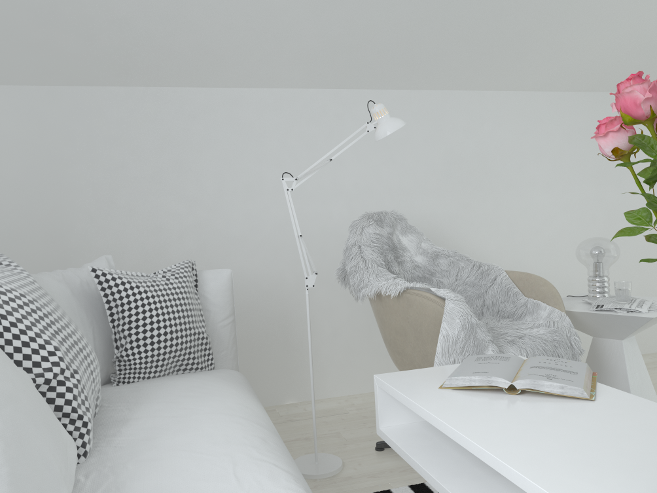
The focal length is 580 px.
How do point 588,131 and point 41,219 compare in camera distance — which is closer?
point 41,219

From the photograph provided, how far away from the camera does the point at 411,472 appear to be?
2.12 metres

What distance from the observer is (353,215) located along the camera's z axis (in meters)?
3.09

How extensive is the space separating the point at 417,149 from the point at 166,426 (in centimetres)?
222

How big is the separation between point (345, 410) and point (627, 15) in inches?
97.2

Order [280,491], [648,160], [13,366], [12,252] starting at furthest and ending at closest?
[12,252]
[280,491]
[13,366]
[648,160]

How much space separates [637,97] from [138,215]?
2416mm

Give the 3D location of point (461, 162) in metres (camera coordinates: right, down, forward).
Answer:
(0.74, -0.47, 3.25)

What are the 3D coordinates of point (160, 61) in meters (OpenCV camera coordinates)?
(-0.77, -0.85, 2.67)

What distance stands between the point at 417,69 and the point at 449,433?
7.55 feet

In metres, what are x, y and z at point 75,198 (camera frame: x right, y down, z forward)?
(-1.18, -0.23, 2.71)

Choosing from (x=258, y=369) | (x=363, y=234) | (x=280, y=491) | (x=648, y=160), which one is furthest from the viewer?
(x=258, y=369)

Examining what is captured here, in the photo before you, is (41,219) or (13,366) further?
(41,219)

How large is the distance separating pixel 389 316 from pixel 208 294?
0.68 metres

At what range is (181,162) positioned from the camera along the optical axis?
9.31ft

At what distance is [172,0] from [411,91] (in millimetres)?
1343

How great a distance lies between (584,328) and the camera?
8.01 feet

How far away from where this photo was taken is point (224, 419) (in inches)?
56.2

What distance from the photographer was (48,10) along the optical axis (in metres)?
2.34

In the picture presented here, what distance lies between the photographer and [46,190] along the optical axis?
2676 mm

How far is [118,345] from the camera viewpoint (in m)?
1.84

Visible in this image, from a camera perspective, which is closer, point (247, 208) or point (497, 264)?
point (247, 208)

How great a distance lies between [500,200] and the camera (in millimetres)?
3326
